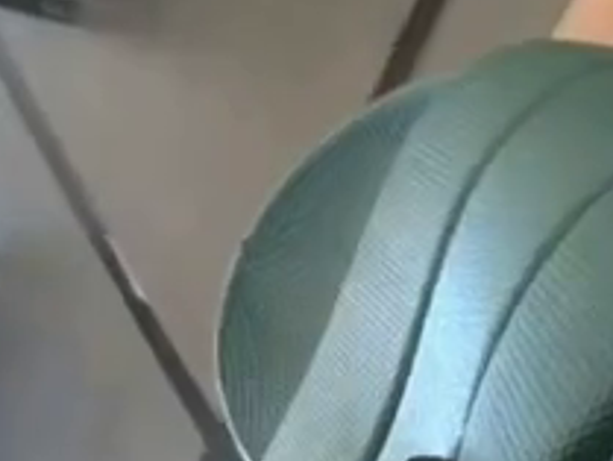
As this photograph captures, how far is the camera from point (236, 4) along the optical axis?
2200mm

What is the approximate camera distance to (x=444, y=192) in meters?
0.12

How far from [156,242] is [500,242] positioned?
2311mm

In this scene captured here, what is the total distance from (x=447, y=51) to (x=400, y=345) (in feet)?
5.06

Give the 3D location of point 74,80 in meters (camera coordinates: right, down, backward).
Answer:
(-0.656, -0.421, -2.888)

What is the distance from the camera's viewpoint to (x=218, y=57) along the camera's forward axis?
88.09 inches

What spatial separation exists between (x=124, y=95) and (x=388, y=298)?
2.56m

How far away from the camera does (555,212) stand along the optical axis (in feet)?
0.33

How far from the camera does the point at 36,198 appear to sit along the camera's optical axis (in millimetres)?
3021

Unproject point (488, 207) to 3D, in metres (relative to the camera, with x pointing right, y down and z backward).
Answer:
(0.022, -0.003, -0.114)

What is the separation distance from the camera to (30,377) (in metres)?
2.94

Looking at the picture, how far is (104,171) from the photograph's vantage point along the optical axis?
267.0cm

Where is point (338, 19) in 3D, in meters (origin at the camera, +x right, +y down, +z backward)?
(0.068, -0.399, -1.884)

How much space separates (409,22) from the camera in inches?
67.36

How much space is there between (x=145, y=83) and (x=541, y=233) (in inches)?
98.06

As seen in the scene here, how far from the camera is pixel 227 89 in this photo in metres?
2.20

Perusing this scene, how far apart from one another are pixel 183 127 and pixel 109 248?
0.44 metres
